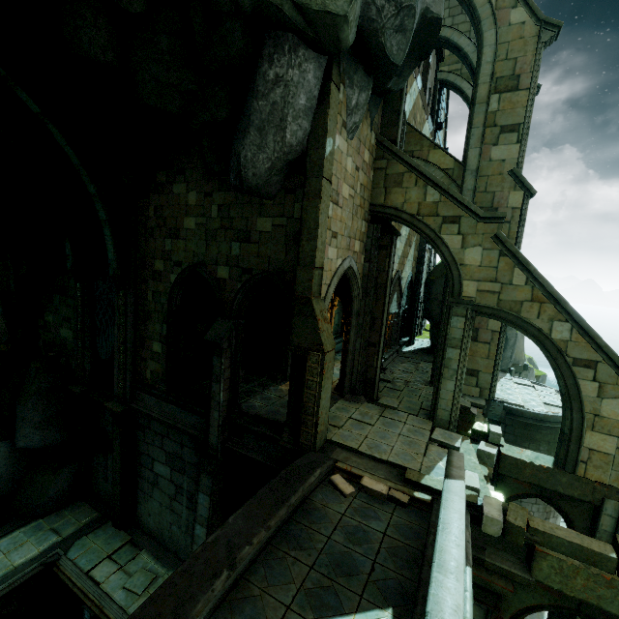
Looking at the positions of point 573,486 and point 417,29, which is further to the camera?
point 573,486

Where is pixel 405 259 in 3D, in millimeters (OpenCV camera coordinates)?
(6073, -3143, 19531)

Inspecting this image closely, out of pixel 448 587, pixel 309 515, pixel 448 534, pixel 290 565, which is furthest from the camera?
pixel 309 515

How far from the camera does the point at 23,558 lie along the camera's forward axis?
39.8 ft

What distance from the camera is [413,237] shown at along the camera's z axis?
2080cm

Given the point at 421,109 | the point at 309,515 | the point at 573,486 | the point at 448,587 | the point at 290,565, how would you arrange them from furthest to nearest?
1. the point at 421,109
2. the point at 573,486
3. the point at 309,515
4. the point at 290,565
5. the point at 448,587

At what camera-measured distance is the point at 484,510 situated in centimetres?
705

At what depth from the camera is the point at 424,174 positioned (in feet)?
35.4

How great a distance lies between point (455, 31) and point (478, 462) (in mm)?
21941

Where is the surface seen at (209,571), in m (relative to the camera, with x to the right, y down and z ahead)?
(-1.58, 4.12, 4.88)

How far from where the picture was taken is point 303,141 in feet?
27.7

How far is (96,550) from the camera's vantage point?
500 inches

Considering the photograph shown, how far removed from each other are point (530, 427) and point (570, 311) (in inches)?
286

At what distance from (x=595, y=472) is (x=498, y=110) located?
1401 cm

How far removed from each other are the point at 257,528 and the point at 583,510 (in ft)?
34.5

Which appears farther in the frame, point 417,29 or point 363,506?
point 417,29

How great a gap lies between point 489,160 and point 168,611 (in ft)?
56.6

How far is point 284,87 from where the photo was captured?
303 inches

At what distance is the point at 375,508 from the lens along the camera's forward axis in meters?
7.23

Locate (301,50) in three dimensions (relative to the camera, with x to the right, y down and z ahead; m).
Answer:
(-0.20, -6.32, 7.55)

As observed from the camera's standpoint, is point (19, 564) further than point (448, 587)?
Yes

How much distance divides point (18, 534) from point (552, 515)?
2369 cm

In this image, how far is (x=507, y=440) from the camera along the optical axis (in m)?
14.3
